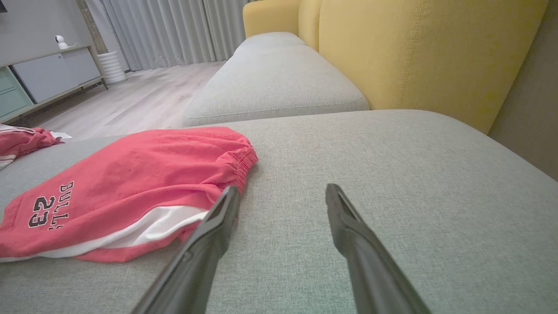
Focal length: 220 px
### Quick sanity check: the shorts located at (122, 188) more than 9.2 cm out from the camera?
Yes

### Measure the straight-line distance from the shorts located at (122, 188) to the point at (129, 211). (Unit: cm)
4.3 cm

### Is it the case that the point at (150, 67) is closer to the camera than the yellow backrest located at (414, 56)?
No

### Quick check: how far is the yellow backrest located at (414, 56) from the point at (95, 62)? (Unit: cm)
323.3 cm

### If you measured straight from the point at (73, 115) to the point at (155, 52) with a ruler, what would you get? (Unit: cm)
199.1 cm

